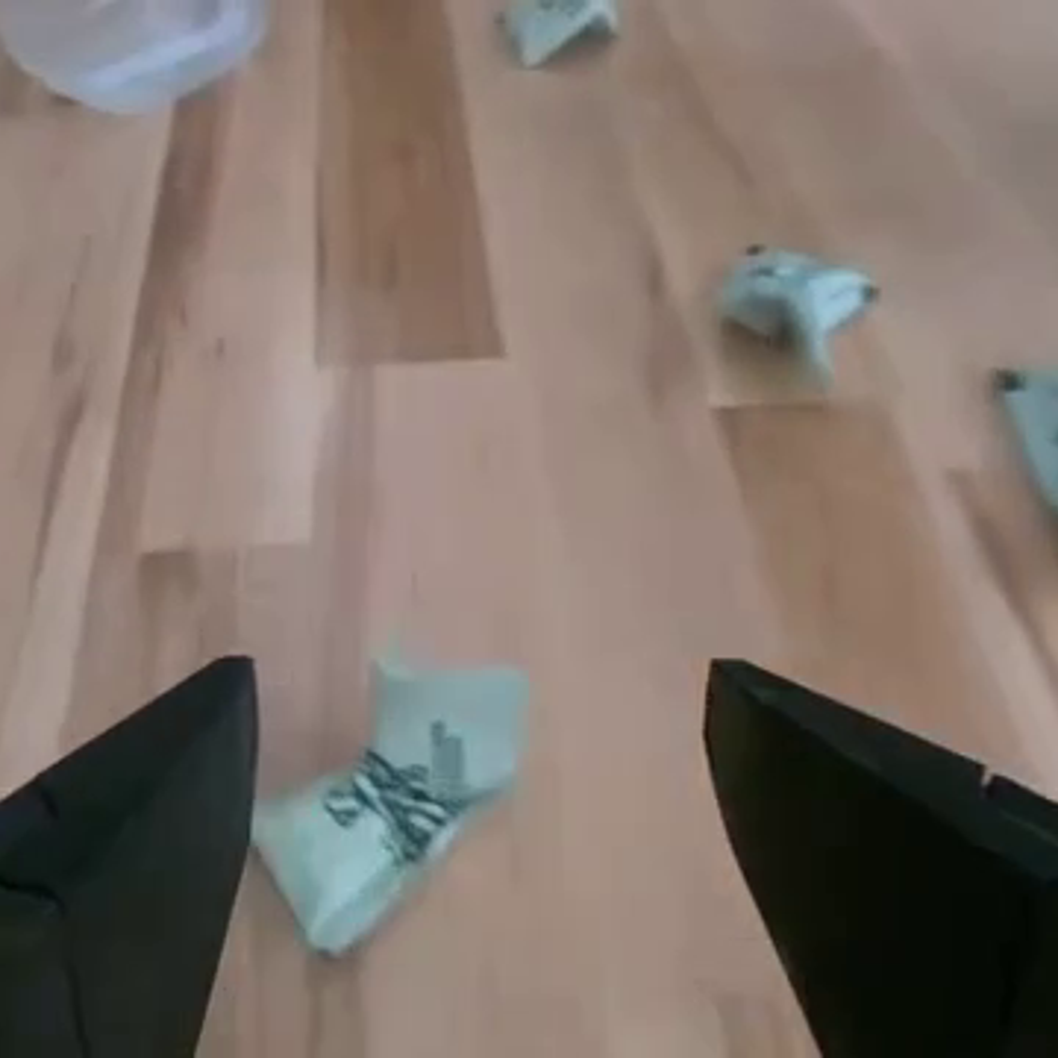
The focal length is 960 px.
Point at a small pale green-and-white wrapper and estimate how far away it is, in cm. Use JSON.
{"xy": [351, 839], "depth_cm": 14.9}
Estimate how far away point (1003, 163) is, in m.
0.262
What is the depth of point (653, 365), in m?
0.219
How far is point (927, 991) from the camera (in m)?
0.069
